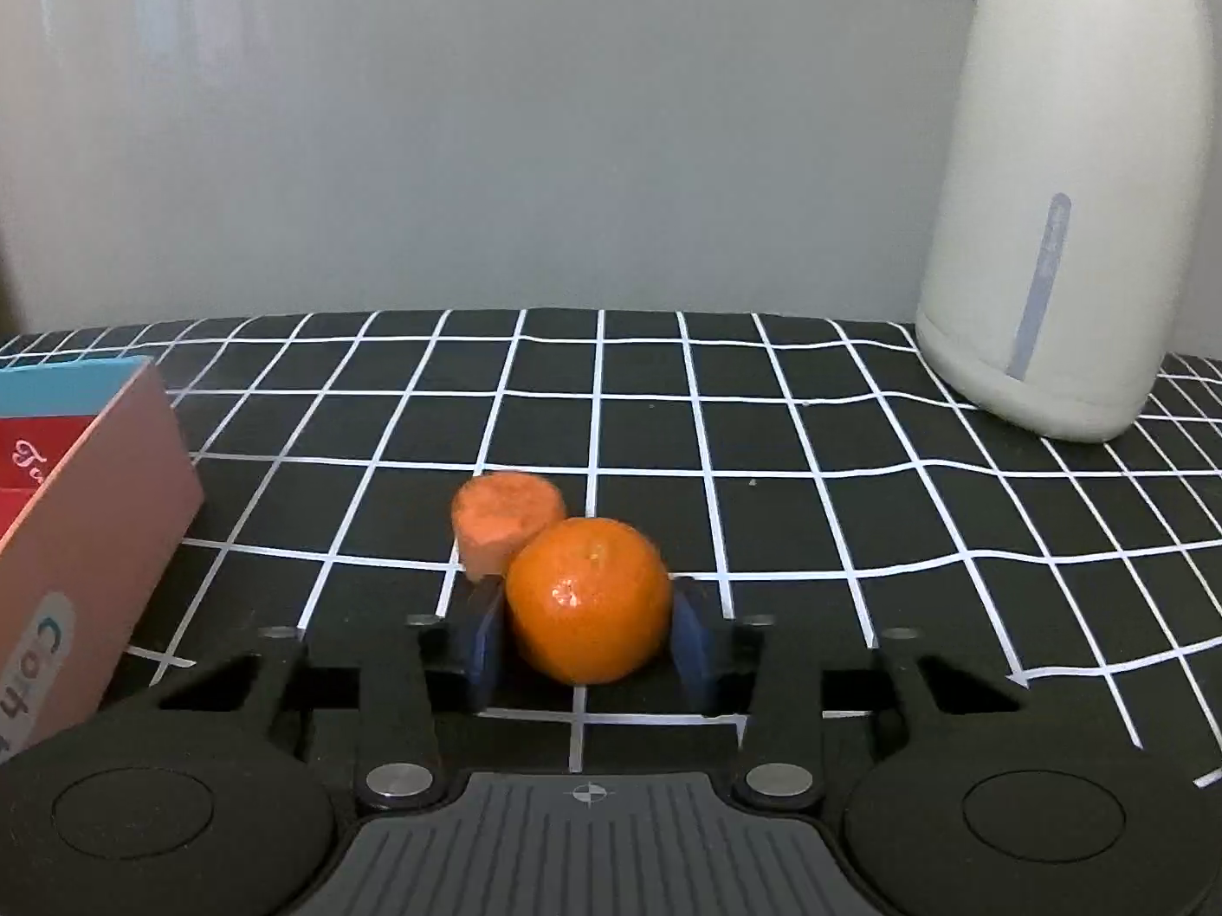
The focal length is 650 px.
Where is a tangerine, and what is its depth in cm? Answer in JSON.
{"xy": [588, 590], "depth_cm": 12.4}
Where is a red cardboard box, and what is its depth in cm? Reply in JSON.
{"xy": [49, 493], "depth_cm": 11.6}
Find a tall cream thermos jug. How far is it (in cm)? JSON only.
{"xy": [1083, 106], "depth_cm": 16.0}
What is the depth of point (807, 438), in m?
0.233
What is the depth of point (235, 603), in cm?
16.5
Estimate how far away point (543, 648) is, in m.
0.125
